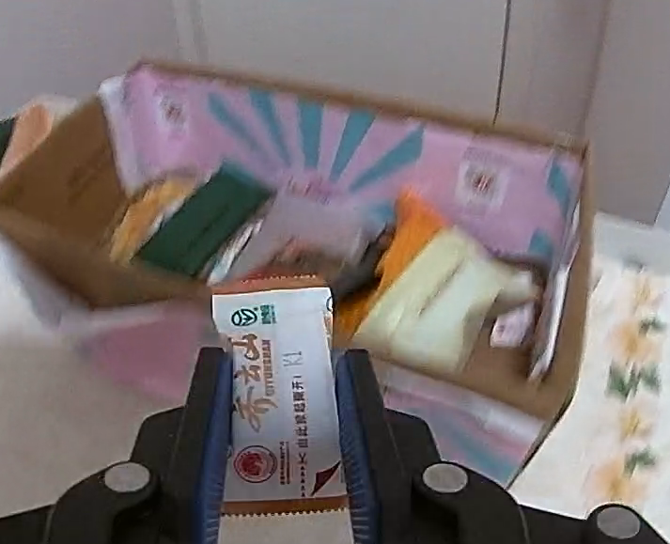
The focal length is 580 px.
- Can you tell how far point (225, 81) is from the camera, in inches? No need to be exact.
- I'd say 14 inches.
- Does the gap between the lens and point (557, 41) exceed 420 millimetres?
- yes
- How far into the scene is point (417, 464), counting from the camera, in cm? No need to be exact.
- 9 centimetres from the camera.
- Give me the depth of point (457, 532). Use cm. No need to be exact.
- The camera is 7 centimetres from point (457, 532).
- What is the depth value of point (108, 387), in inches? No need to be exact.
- 13 inches from the camera.
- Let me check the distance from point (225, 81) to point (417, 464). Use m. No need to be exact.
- I'd say 0.32 metres.
